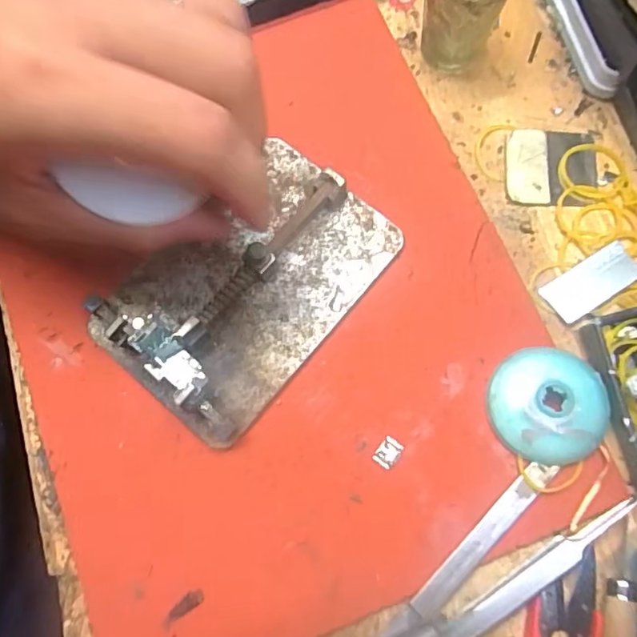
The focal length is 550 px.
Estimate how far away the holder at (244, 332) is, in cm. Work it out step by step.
Edges: (341, 177), (147, 391)
Real size: about 11.8 cm
Size in pixels = sqrt((341 - 147)^2 + (391 - 177)^2) = 289 px
Depth = focal length * real size / size in pixels = 550 * 11.8 / 289 = 22.5 cm
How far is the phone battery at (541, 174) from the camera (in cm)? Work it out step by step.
Edges: (504, 167), (596, 168)
Real size: about 4.1 cm
Size in pixels = sqrt((596 - 504)^2 + (168 - 167)^2) = 92 px
Depth = focal length * real size / size in pixels = 550 * 4.1 / 92 = 24.5 cm
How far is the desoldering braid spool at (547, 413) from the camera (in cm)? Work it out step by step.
Edges: (486, 406), (610, 406)
Real size: about 4.7 cm
Size in pixels = 610 - 486 = 124 px
Depth = focal length * real size / size in pixels = 550 * 4.7 / 124 = 20.8 cm
